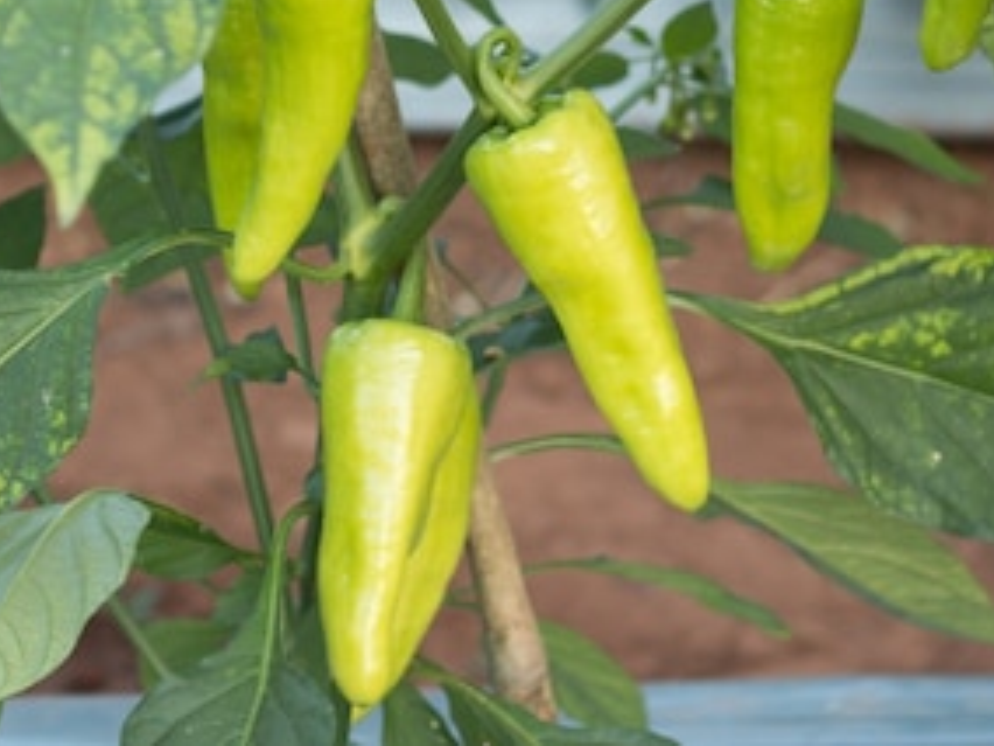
The maximum extent of the hanging pepper near (600, 281) is roughly 10.0 centimetres.
